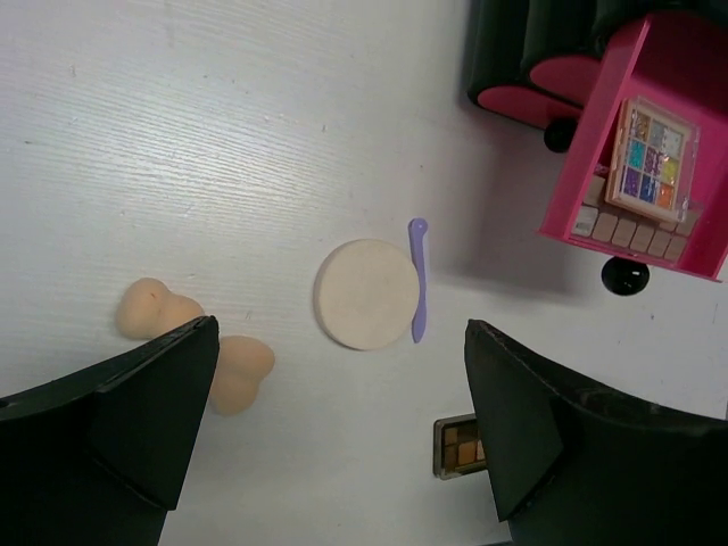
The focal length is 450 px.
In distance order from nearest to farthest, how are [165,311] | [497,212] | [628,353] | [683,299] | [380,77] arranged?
[165,311]
[380,77]
[497,212]
[628,353]
[683,299]

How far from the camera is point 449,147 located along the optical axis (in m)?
0.389

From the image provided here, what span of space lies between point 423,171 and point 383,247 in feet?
0.258

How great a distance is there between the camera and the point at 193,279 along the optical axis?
0.309m

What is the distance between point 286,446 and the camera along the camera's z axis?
1.126ft

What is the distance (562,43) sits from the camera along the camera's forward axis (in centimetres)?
29.1

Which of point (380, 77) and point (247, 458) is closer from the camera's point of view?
point (247, 458)

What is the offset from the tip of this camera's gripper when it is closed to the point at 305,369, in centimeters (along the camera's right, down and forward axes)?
(-3.3, 5.4, 19.7)

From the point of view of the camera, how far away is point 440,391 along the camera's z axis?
0.399m

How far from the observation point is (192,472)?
31.6 cm

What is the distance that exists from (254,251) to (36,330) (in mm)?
143

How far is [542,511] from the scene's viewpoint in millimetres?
86

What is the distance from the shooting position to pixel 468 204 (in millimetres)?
399

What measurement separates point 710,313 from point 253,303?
0.579m

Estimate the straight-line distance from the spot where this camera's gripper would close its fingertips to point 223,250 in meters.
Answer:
0.192

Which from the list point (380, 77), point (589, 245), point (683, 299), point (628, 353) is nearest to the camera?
point (589, 245)

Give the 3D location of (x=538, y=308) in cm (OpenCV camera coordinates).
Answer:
(18.2, 3.1, 44.1)

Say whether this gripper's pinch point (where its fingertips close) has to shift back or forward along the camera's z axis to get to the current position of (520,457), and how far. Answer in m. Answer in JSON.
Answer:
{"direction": "back", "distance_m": 0.052}

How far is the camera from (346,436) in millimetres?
364

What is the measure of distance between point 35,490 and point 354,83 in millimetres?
340

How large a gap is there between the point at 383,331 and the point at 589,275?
0.253 meters

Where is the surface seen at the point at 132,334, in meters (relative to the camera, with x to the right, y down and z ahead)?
(-0.136, 0.035, 0.272)

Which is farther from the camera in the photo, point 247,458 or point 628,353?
point 628,353

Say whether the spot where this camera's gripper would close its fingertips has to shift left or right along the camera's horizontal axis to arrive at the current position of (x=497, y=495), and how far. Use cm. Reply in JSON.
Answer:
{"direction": "right", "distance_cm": 4.2}

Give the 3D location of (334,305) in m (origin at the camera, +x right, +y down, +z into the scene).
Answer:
(-0.016, 0.021, 0.342)

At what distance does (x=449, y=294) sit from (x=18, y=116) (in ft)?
1.094

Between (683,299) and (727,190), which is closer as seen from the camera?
(727,190)
